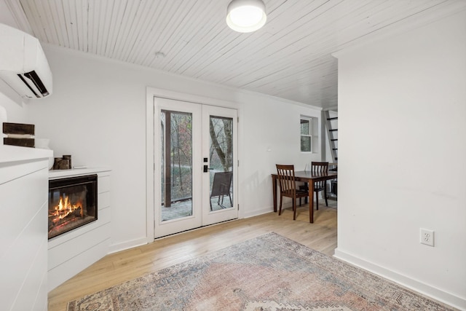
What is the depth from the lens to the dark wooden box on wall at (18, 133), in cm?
125.6
